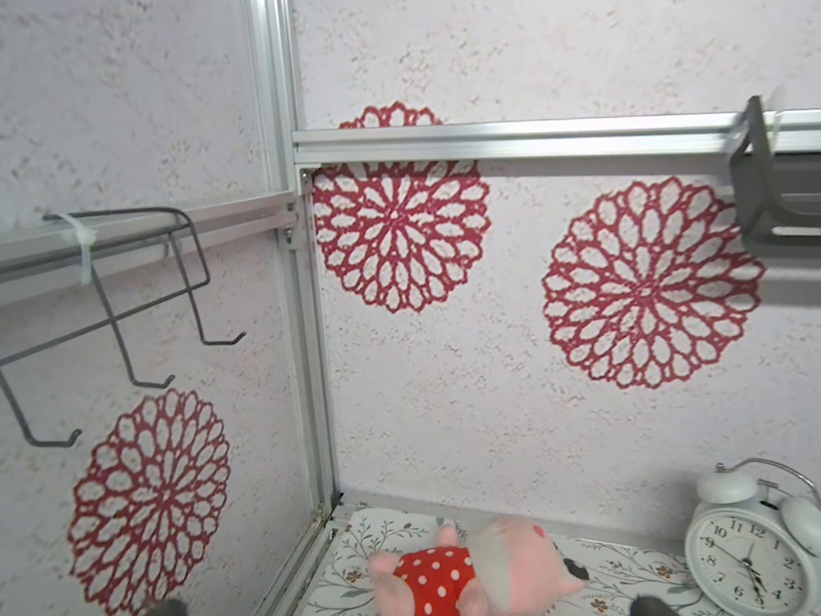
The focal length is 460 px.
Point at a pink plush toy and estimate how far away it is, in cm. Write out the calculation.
Pixel: (497, 579)
Opposite edges: (374, 596), (562, 556)
Apparent size = √((562 − 374)² + (596 − 556)²) = 192 px
Actual size ≈ 17.8 cm
Distance from the camera = focal length × actual size / apparent size = 460 × 17.8 / 192 = 42.6 cm
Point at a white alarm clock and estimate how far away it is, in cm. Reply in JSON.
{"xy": [761, 536], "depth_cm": 41.6}
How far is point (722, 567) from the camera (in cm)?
44.8
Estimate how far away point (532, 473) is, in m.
0.592
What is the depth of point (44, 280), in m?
0.254
